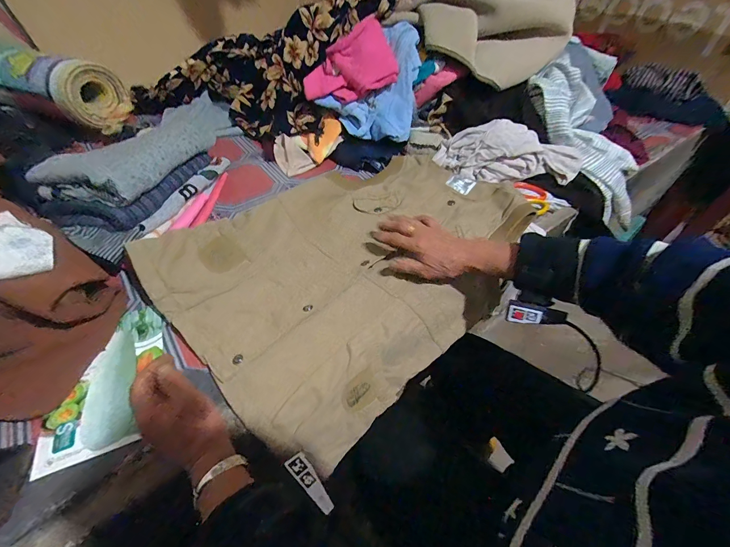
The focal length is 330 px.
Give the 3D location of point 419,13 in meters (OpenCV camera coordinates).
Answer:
(0.126, -0.599, 0.757)

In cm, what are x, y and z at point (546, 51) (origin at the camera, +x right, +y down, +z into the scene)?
(43.7, -53.5, 79.3)

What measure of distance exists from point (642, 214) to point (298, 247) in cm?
151.6

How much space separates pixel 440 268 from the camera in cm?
47.6

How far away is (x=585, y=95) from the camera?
29.47 inches

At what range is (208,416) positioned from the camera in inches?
13.08

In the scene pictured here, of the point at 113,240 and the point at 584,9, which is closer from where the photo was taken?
the point at 113,240

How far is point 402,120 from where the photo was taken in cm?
77.9

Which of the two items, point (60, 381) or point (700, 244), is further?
point (700, 244)

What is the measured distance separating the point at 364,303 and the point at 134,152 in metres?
0.480

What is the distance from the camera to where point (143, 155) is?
0.566m

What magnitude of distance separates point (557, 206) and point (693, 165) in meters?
0.947

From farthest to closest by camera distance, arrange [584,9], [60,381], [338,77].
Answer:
[584,9], [338,77], [60,381]

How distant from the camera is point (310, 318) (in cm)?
47.2

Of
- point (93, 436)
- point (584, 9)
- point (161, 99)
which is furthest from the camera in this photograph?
point (584, 9)

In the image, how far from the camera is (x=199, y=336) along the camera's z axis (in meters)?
0.451

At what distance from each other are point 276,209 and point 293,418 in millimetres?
378

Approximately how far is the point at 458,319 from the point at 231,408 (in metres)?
0.344

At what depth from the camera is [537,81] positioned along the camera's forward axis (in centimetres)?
75.2

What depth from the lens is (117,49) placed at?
119.9cm

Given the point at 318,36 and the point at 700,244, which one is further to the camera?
the point at 700,244

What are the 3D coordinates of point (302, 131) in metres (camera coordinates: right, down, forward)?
(-0.149, -0.337, 0.779)

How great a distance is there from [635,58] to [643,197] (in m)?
0.498
